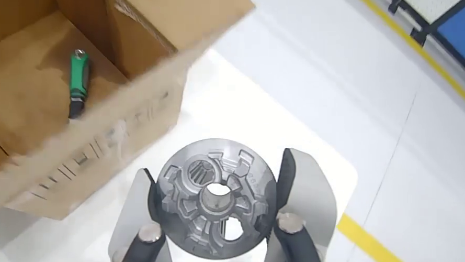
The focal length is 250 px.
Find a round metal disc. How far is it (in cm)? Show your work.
Pixel: (194, 212)
Opposite edges: (216, 139), (216, 259)
Size in the image = 259 - 139 = 120 px
Real size ≈ 5.2 cm
Distance from the camera = focal length × real size / size in the image = 250 × 5.2 / 120 = 10.8 cm
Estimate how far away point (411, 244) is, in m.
1.320
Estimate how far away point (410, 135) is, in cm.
156.6
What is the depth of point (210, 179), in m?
0.110
